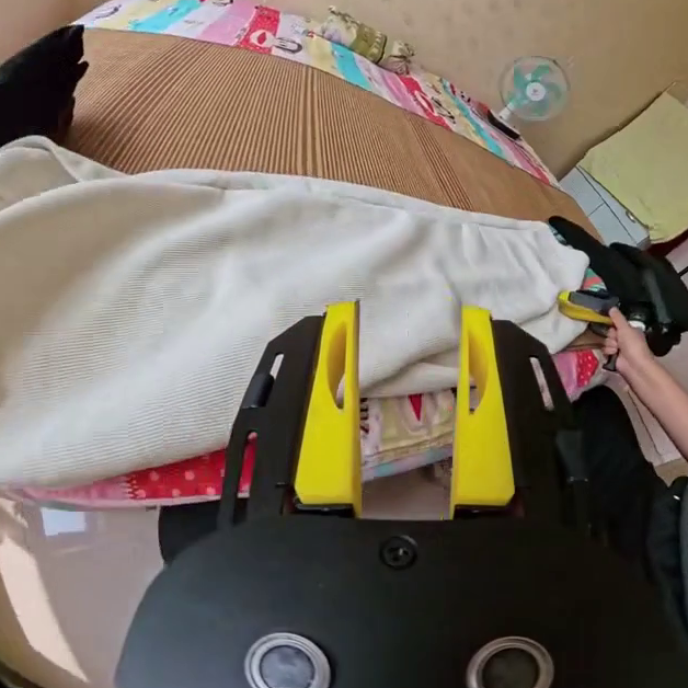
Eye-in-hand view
Input: What's the 3D distance the spot at column 676, row 178 to the spot at column 437, row 71? No need to be exact.
Output: around 77 inches
Input: Is the spot at column 437, row 71 less than 40 inches from the camera? Return a boolean.
Output: false
Input: Which is closer to where the photo was taken from, the spot at column 420, row 87 or the spot at column 393, row 144?
Output: the spot at column 393, row 144
